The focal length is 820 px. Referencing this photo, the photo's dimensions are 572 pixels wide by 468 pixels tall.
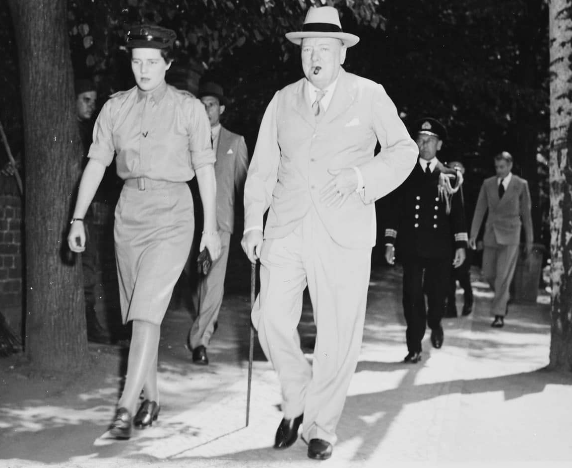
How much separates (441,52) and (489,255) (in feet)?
16.8

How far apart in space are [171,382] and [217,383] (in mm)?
353

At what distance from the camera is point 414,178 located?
7.48 meters

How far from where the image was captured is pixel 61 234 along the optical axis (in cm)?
637

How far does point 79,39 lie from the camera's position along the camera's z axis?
839cm

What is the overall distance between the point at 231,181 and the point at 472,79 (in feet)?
26.1

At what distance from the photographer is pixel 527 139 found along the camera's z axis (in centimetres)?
1487

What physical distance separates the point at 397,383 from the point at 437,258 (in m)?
1.46

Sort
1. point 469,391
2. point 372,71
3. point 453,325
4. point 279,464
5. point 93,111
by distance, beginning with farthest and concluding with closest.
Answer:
1. point 372,71
2. point 453,325
3. point 93,111
4. point 469,391
5. point 279,464

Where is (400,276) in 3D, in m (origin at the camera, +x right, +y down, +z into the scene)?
(2.28, 0.86, 16.41)

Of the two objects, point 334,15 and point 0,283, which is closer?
point 334,15

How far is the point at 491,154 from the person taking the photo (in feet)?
53.4

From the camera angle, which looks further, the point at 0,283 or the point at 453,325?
the point at 453,325

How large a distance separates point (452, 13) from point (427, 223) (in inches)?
261

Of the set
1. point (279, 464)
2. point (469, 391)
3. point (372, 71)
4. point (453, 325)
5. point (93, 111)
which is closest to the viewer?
point (279, 464)

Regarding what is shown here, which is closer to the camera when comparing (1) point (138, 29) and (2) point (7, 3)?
(1) point (138, 29)

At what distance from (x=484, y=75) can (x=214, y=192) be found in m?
10.1

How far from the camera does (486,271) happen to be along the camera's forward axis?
1026 centimetres

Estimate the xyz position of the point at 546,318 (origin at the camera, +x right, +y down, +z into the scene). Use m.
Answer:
(3.38, 1.10, 10.70)

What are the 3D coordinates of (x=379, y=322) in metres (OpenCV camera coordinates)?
(1.17, 1.10, 10.29)

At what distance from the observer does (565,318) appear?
6796 mm

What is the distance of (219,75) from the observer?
9887 mm

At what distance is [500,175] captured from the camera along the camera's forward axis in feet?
32.3
